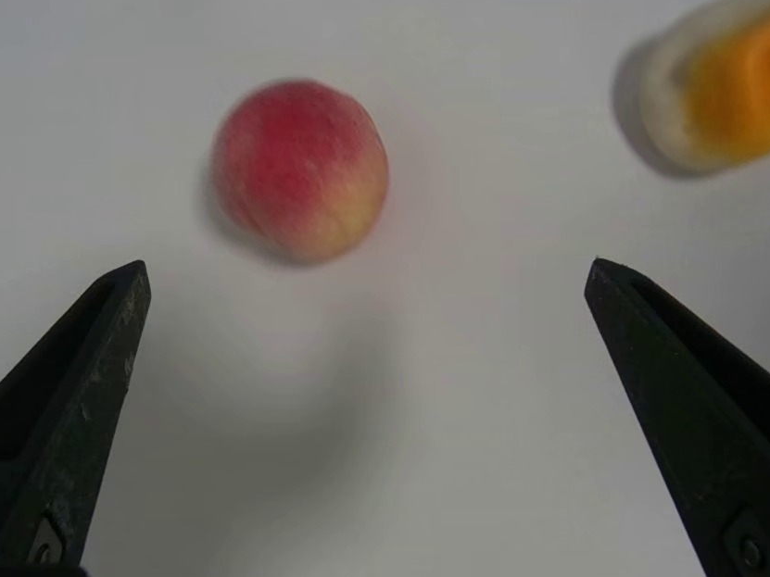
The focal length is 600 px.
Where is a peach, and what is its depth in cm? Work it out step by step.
Pixel: (299, 160)
Opposite edges: (225, 119), (379, 212)
Apparent size = √((379 − 225)² + (212 − 119)²) = 180 px
Real size ≈ 7.0 cm
Depth = focal length × real size ÷ apparent size = 600 × 7.0 ÷ 180 = 23.3 cm
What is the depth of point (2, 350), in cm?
32.5
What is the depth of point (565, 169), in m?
0.256
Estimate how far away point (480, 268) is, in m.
0.259
